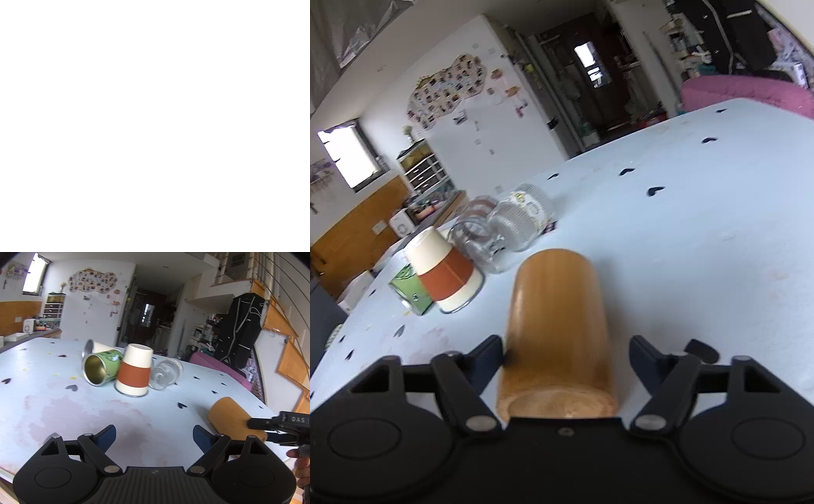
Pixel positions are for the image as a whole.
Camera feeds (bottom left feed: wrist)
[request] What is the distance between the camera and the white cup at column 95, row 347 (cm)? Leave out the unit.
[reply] 34.6
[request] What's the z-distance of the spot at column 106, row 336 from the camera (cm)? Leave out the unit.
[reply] 232.1
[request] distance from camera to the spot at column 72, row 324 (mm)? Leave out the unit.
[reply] 2070
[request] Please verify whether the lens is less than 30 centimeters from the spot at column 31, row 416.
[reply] yes
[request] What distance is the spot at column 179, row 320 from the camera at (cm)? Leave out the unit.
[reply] 234.2
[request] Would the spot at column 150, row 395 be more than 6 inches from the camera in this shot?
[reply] yes
